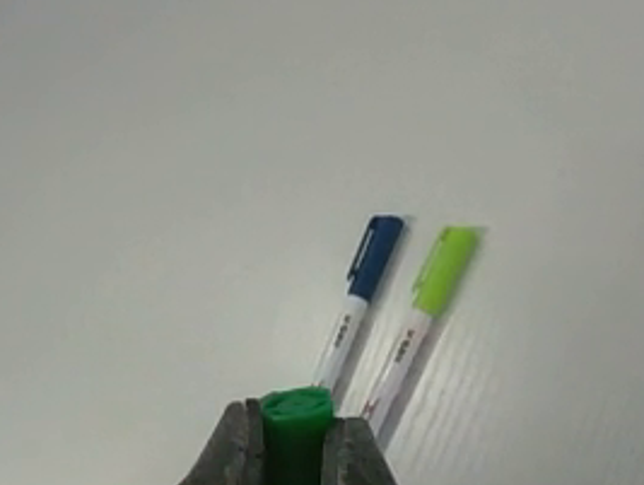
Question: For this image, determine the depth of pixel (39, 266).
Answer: From where the picture was taken, pixel (39, 266) is about 0.539 metres away.

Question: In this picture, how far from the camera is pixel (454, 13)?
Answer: The depth at pixel (454, 13) is 0.473 metres.

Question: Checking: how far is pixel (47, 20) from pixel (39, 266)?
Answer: Pixel (47, 20) and pixel (39, 266) are 0.194 metres apart.

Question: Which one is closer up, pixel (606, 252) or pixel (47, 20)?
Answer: Of pixel (47, 20) and pixel (606, 252), the one nearer the lens is pixel (606, 252).

